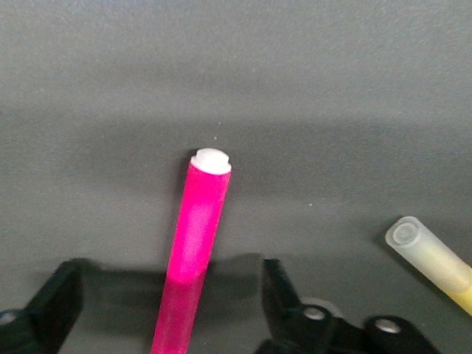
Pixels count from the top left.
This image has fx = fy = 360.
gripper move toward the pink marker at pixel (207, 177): 1.5 centimetres right / 5.6 centimetres up / 3.2 centimetres back
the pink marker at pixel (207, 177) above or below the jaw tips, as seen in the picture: above
